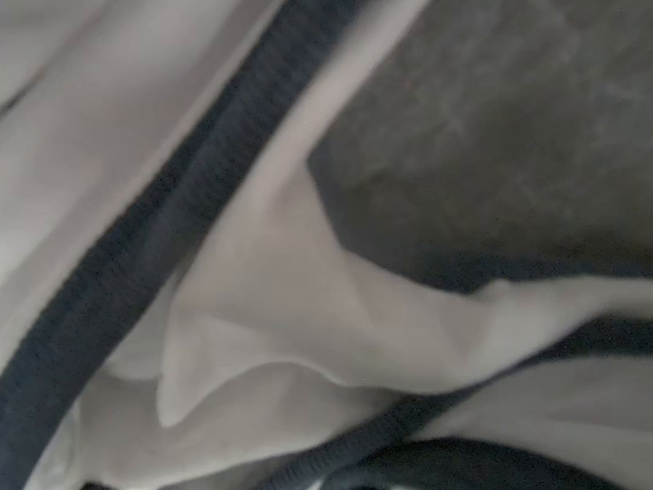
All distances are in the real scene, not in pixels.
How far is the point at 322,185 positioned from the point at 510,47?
0.037m

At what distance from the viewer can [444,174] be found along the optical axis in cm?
8.3

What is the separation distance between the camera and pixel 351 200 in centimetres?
8.2

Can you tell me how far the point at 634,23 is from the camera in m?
0.082

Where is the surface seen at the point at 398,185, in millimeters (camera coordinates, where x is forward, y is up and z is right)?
(82, 10, 13)

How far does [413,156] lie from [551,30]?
2.7 centimetres

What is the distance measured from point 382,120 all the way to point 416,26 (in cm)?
1.5

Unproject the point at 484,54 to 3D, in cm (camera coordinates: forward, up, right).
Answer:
(7.9, 3.0, 2.6)

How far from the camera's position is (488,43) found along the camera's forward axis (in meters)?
0.078

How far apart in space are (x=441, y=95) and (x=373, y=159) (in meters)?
0.015

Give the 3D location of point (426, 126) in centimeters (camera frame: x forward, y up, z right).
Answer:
(8.0, 2.0, 1.7)

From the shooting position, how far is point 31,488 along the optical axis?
0.264 feet

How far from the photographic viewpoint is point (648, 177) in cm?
9.0

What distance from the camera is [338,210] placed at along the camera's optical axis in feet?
0.268

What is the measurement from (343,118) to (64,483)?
102mm

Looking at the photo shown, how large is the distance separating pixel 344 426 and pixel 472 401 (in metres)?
0.026

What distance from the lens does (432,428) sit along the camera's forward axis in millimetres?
90

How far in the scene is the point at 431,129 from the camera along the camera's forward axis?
0.264ft
